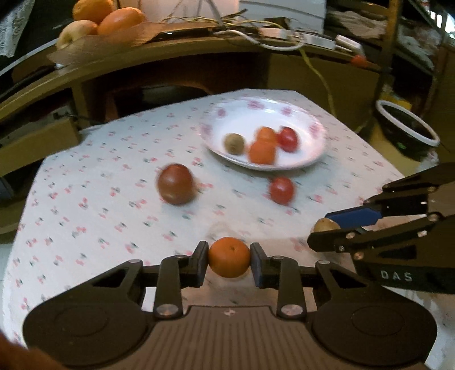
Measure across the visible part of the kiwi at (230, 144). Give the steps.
Actual size ~ 2.5 cm
Endpoints: (223, 144), (244, 144)
Size in the image = 244 - 223 = 21 px
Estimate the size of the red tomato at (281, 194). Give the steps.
Actual size ~ 2.8 cm
Endpoints: (281, 177), (281, 204)
Size in the image = 204 - 177 = 27 px
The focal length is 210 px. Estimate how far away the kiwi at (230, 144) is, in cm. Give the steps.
Distance from the camera = focal length * actual size / size in the image = 210 * 2.5 / 21 = 25.0 cm
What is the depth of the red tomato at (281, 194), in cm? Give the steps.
Distance from the camera = focal length * actual size / size in the image = 210 * 2.8 / 27 = 21.8 cm
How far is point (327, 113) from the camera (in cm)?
37.2
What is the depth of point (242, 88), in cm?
47.1
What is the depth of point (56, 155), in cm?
28.0
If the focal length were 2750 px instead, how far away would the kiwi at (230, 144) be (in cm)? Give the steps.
Distance from the camera = focal length * actual size / size in the image = 2750 * 2.5 / 21 = 327.4 cm
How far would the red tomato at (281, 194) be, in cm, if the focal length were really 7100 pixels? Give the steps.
Distance from the camera = focal length * actual size / size in the image = 7100 * 2.8 / 27 = 736.3 cm
